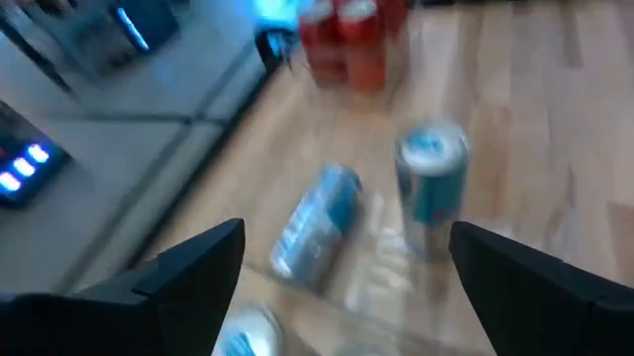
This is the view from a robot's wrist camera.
- From the camera's view, compared with the silver-blue can at <307, 246>, is the soda can at <432, 154> right or left?
- Right.
- Is the soda can at <432, 154> small enough across to fit between gripper fingers set to 1 inch? Write 1 for yes and 0 for no.
- 0
- To end up at the red can at <360, 19>, does the soda can at <432, 154> have to move farther from the camera or closer to it?
- Farther.
